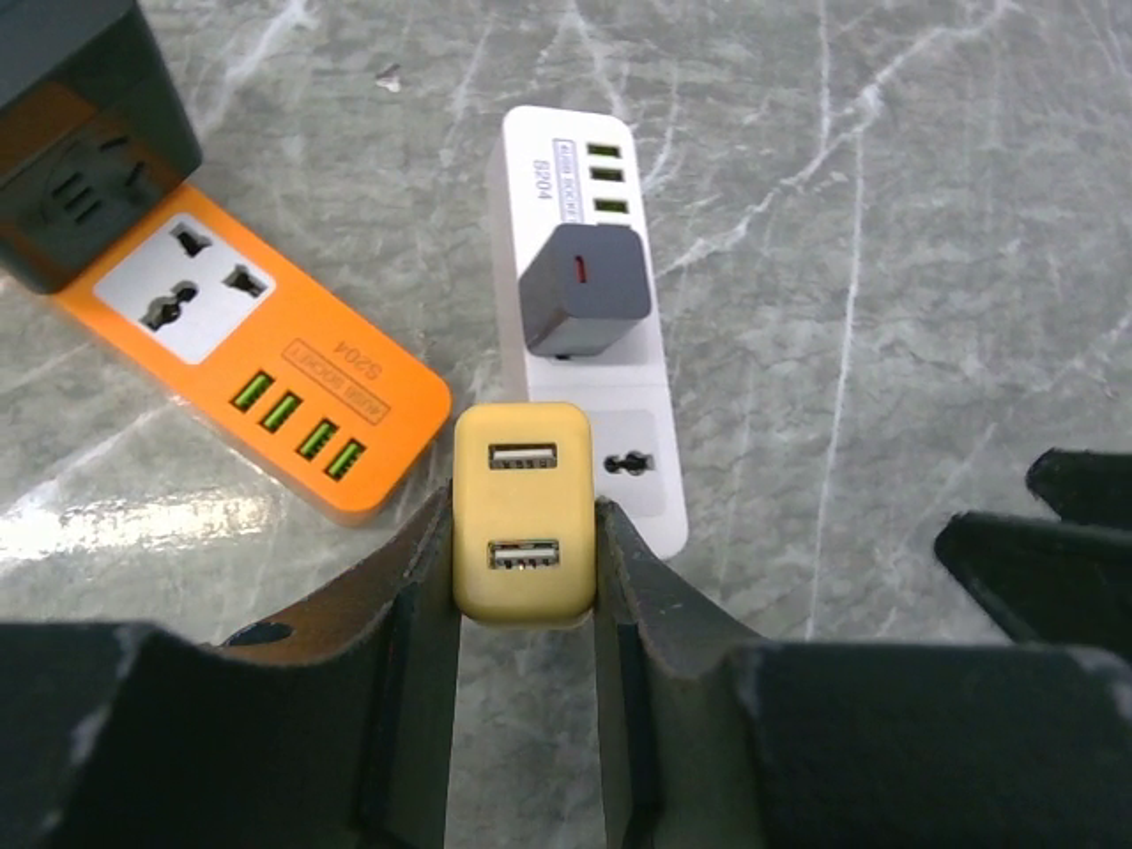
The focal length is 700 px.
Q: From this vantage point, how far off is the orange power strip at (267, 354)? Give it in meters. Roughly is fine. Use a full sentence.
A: Relative to the camera, the orange power strip at (267, 354) sits at a depth of 0.19 m.
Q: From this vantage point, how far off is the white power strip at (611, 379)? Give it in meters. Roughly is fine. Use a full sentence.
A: Relative to the camera, the white power strip at (611, 379) sits at a depth of 0.22 m.
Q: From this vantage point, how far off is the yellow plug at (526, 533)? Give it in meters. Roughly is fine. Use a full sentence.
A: Relative to the camera, the yellow plug at (526, 533) sits at a depth of 0.12 m.
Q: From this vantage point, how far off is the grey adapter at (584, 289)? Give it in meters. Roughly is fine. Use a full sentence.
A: Relative to the camera, the grey adapter at (584, 289) sits at a depth of 0.19 m.
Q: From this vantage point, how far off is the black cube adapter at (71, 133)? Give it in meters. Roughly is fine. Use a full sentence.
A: Relative to the camera, the black cube adapter at (71, 133) sits at a depth of 0.15 m.
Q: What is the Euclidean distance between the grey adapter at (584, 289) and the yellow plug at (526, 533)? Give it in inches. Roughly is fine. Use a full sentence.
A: The straight-line distance between the grey adapter at (584, 289) and the yellow plug at (526, 533) is 4 in.
